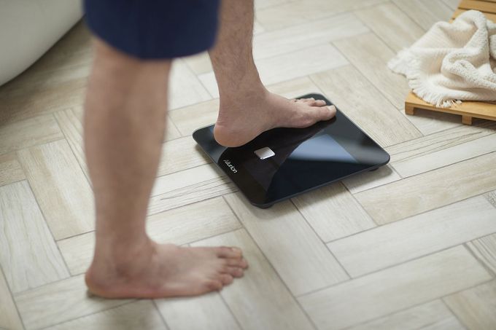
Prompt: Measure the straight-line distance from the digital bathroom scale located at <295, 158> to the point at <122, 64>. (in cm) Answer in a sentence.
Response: Measured in 3D, the distance from the digital bathroom scale located at <295, 158> to the point at <122, 64> is 52.7 cm.

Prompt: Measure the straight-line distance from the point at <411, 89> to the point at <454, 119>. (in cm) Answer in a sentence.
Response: Measured in 3D, the distance from the point at <411, 89> to the point at <454, 119> is 10.0 cm.

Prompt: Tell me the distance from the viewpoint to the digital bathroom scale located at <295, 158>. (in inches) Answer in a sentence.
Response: The range from the camera to the digital bathroom scale located at <295, 158> is 70.6 in.

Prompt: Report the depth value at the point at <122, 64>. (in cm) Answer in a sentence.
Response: Measured from the camera, the point at <122, 64> is 133.2 cm away.

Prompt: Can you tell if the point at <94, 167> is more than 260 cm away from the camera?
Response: no

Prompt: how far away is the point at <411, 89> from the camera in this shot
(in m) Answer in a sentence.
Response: The point at <411, 89> lies at roughly 1.978 m from the camera.

